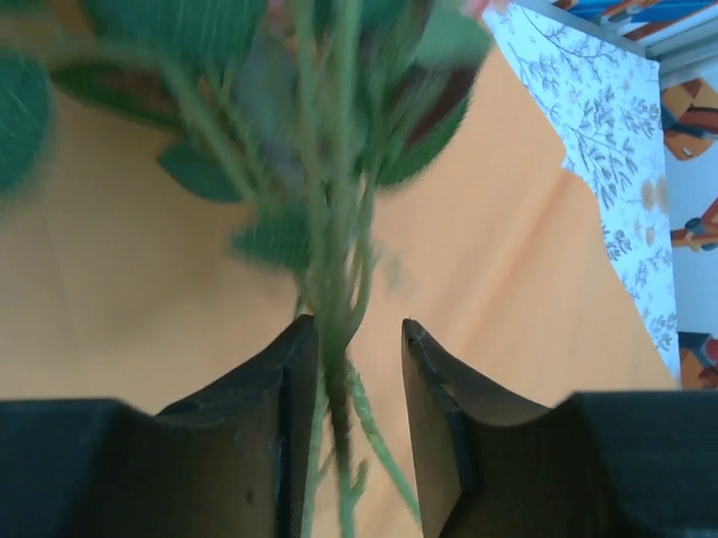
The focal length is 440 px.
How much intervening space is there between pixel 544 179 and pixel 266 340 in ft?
0.740

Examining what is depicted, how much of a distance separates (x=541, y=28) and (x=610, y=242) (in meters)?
0.174

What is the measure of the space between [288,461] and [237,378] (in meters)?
0.022

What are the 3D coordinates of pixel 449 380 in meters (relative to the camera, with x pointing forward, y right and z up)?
(0.089, 0.019, -0.023)

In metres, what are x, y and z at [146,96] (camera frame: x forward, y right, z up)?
(0.151, -0.072, 0.060)

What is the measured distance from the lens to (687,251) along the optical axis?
1.560 ft

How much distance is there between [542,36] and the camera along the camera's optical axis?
0.309m

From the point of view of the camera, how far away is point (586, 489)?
0.035 metres

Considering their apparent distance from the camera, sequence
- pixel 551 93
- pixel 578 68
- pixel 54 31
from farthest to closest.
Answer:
pixel 578 68 > pixel 551 93 > pixel 54 31

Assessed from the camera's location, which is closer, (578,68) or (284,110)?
(284,110)

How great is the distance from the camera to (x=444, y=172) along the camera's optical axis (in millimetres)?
245

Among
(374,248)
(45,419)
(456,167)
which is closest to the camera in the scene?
(45,419)

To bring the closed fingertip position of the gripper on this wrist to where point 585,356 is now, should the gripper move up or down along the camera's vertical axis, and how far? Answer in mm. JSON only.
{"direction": "down", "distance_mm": 46}

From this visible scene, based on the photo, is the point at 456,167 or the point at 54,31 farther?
the point at 456,167

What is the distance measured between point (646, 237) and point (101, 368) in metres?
0.436

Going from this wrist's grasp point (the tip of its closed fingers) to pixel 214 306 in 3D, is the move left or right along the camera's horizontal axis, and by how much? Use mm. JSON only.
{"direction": "left", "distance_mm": 55}

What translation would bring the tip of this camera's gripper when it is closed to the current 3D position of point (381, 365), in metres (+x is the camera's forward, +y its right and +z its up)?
(0.065, 0.012, -0.028)

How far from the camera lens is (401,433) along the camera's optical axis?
220mm

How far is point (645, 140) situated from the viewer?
0.403 m

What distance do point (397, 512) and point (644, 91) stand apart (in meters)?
0.424

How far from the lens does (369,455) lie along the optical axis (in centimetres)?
20.9

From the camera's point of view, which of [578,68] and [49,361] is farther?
[578,68]

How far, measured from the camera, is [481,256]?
0.261 meters

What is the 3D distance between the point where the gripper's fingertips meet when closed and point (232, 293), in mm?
56

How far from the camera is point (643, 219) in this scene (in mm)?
395

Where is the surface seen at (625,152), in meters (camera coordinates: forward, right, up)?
(0.378, 0.235, 0.102)
